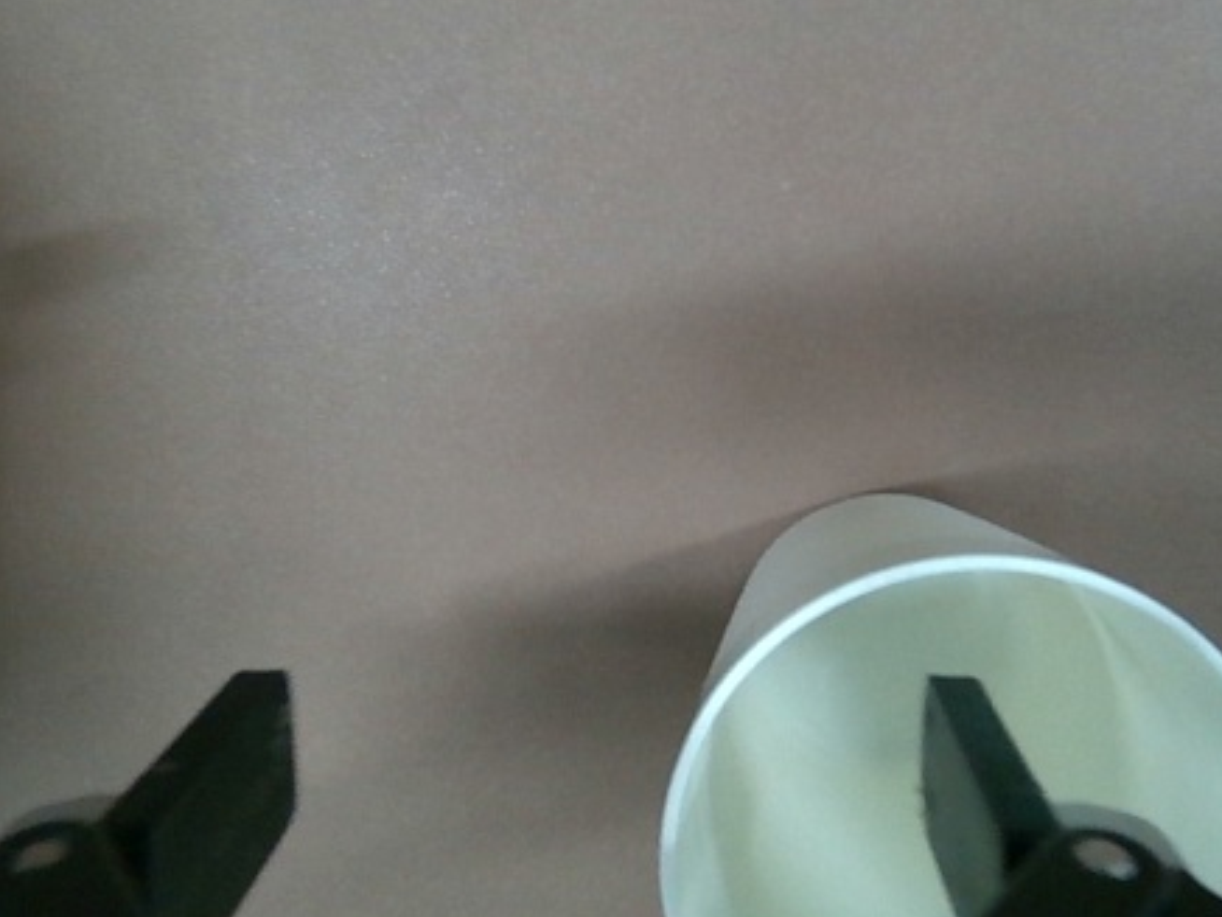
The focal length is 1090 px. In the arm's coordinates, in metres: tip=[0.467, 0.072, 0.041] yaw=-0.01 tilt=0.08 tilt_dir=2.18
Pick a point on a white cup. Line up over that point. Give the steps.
White cup: at (800, 876)
Where the gripper would land: (636, 638)
Offset right in the image: about 0.030 m
Offset up in the image: about -0.032 m
Image right, in the arm's axes = (cos(yaw), sin(yaw)) = (cos(-0.01), sin(-0.01)) = (1.000, -0.010)
Image up, in the arm's axes = (-sin(yaw), cos(yaw)) = (0.010, 1.000)
Move = offset right * image right + offset up * image up = 0.030 * (1.000, -0.010) + (-0.032) * (0.010, 1.000) = (0.030, -0.032) m
Target = tip + move = (0.467, 0.072) + (0.030, -0.032) = (0.497, 0.040) m
Distance to move = sqrt(0.030^2 + (-0.032)^2) = 0.044 m
Lined up already (within 0.02 m)? 0.044 >= 0.02, so no
